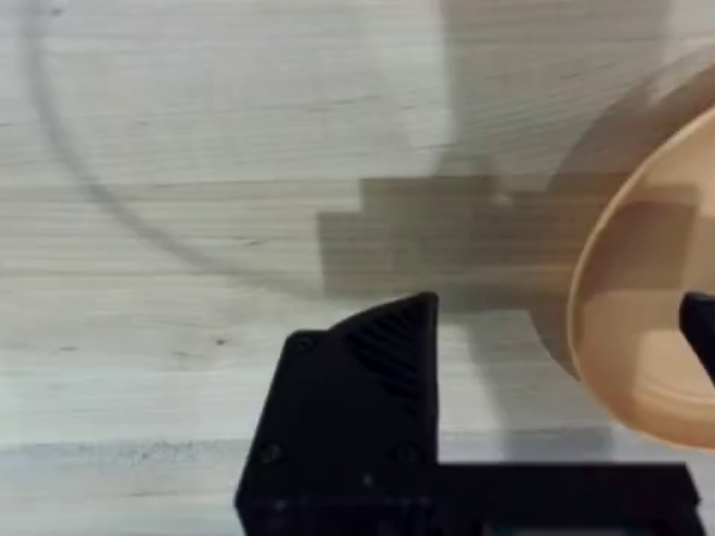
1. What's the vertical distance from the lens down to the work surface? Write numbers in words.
Nineteen centimetres
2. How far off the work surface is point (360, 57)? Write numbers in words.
Zero centimetres
